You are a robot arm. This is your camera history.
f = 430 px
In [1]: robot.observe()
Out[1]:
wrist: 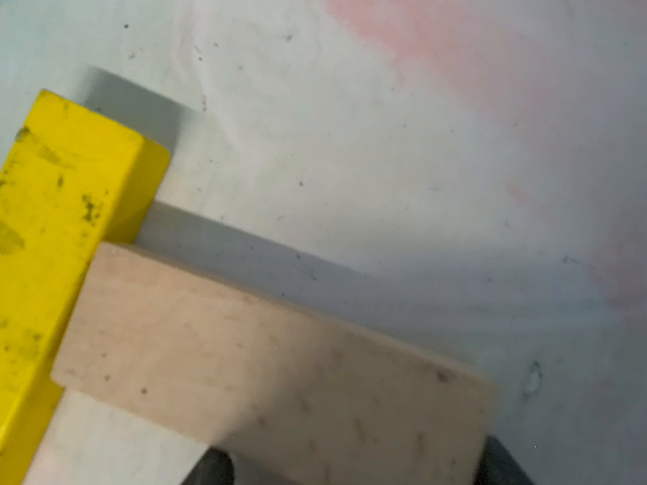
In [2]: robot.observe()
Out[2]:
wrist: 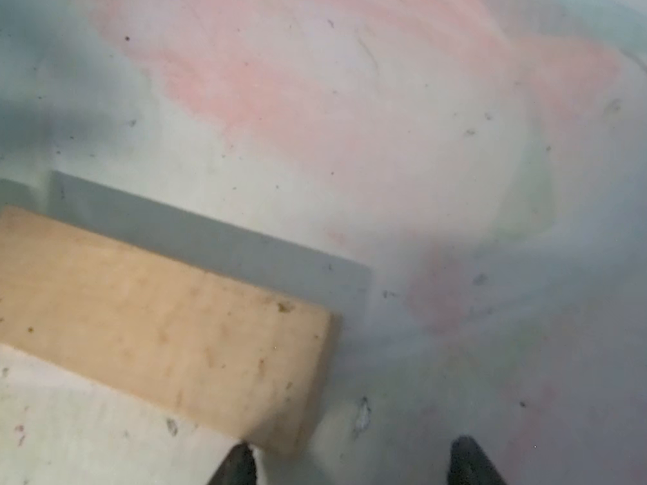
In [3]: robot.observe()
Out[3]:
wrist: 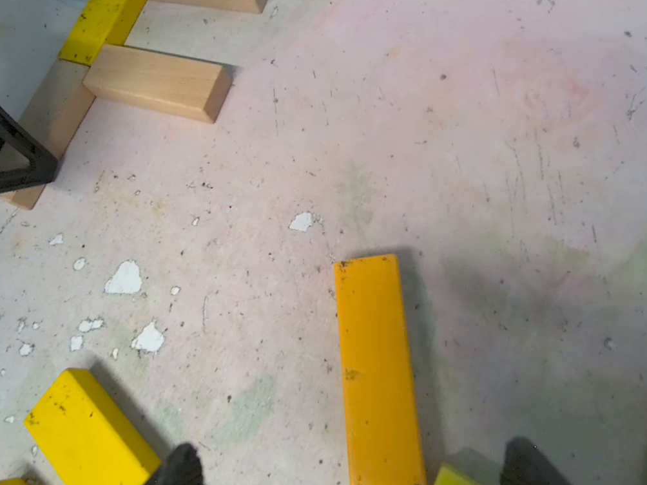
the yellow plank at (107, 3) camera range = 11.3 inches.
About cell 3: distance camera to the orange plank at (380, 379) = 7.2 inches.
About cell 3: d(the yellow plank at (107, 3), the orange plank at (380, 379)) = 11.1 inches.
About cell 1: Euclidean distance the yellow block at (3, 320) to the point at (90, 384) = 1.0 inches.
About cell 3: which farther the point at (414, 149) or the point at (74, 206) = The point at (74, 206).
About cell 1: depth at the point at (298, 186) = 4.3 inches.
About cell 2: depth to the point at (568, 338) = 4.0 inches.
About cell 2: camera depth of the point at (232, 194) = 4.7 inches.
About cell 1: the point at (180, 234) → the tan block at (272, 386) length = 1.8 inches.
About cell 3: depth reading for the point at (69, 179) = 10.7 inches.
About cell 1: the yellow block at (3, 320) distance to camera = 4.0 inches.
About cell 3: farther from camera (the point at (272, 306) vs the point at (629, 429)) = The point at (272, 306).
